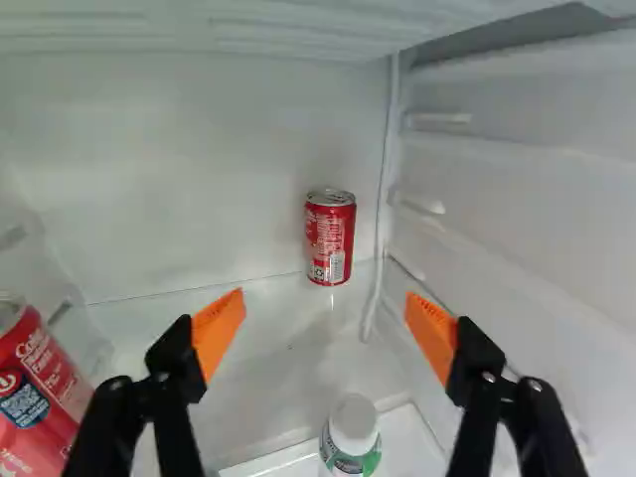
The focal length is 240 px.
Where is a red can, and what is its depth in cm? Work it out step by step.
Pixel: (330, 208)
Edges: (306, 237), (353, 237)
Size in pixels = 353 − 306 = 47 px
Physical size ≈ 5.1 cm
Depth = focal length × physical size / size in pixels = 240 × 5.1 / 47 = 26.0 cm
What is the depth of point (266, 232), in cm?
29.3
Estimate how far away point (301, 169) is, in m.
0.273
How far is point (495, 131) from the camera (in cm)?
18.4
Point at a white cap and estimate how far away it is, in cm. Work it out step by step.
Pixel: (354, 432)
Edges: (329, 424), (377, 424)
Size in pixels = 377 − 329 = 48 px
Physical size ≈ 3.8 cm
Depth = focal length × physical size / size in pixels = 240 × 3.8 / 48 = 19.0 cm
